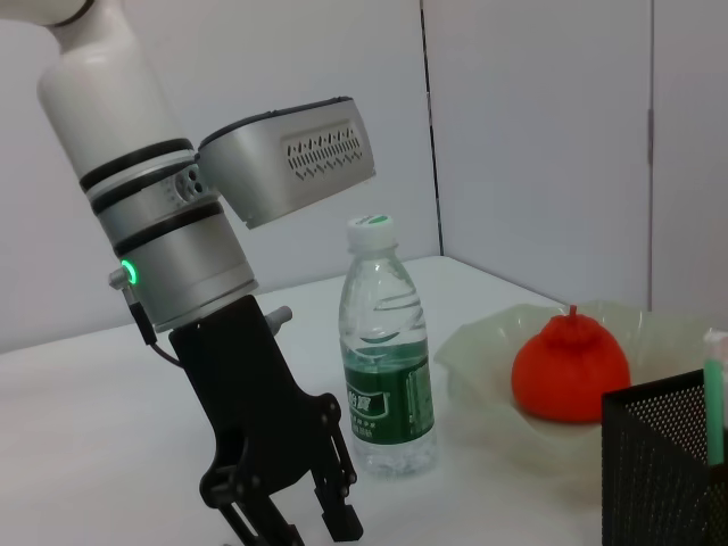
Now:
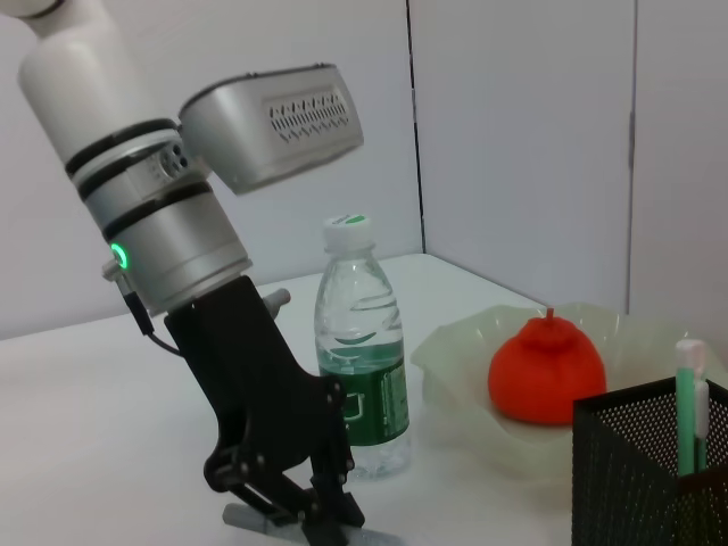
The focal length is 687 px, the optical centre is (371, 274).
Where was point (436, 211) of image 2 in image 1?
[453, 212]
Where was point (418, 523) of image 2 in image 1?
[446, 520]
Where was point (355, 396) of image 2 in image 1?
[380, 395]
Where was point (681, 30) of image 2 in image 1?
[699, 25]
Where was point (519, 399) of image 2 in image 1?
[543, 397]
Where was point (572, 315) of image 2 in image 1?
[595, 313]
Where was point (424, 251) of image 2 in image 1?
[442, 254]
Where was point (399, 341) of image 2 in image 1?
[423, 340]
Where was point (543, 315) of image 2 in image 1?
[565, 313]
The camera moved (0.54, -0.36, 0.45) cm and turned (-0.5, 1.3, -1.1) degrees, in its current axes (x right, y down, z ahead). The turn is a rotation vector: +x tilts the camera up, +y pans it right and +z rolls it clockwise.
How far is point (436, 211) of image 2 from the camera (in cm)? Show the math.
Same point in image 1: (453, 212)
Lens distortion: small
Without the rotation = (453, 212) rotated by (0.5, -1.3, 1.1) degrees = (439, 208)
Shift in x = 439 − 436 = 3 px, too small to triangulate
Depth by eye ≈ 94.7 cm
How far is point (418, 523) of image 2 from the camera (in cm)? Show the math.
Same point in image 1: (446, 520)
Lens distortion: small
Without the rotation = (446, 520) rotated by (0.5, -1.3, 1.1) degrees = (425, 514)
Shift in y = 514 − 523 = -9 px, too small to triangulate
Depth by eye ≈ 42.5 cm
